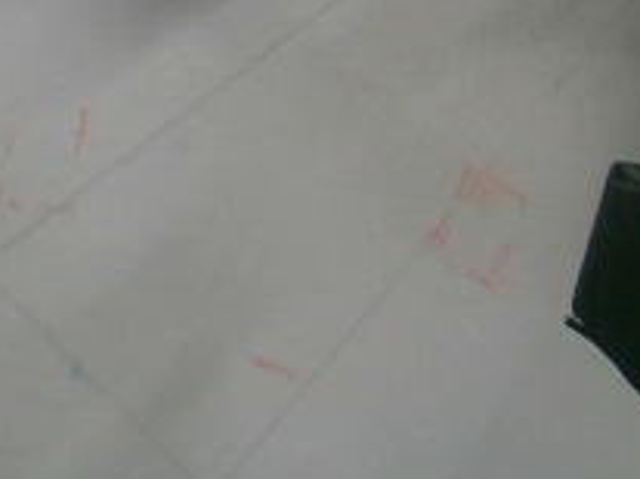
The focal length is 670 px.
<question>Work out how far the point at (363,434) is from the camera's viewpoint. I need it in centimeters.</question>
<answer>19.3</answer>
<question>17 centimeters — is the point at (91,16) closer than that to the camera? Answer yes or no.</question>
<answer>no</answer>
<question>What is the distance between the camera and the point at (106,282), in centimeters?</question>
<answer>18.9</answer>
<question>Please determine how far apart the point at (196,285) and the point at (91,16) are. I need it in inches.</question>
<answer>4.5</answer>
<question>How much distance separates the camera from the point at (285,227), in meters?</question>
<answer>0.220</answer>
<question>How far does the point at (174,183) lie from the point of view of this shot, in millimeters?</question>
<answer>213</answer>
